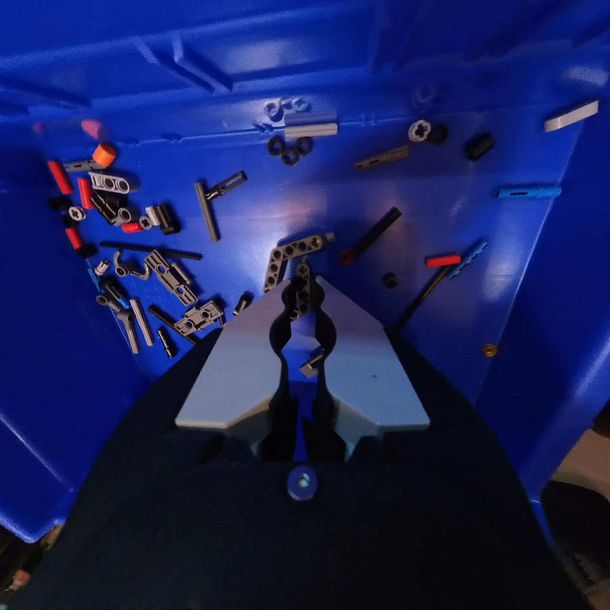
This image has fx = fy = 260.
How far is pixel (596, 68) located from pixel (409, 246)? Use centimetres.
Approximately 7.8 cm.

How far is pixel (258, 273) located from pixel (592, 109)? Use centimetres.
Approximately 15.7 cm.

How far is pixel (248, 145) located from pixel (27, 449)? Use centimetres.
Approximately 20.6 cm.

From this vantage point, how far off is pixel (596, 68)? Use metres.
Approximately 0.071 m.

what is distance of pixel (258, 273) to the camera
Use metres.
Approximately 0.156 m.

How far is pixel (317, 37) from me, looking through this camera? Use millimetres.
Approximately 50 mm.

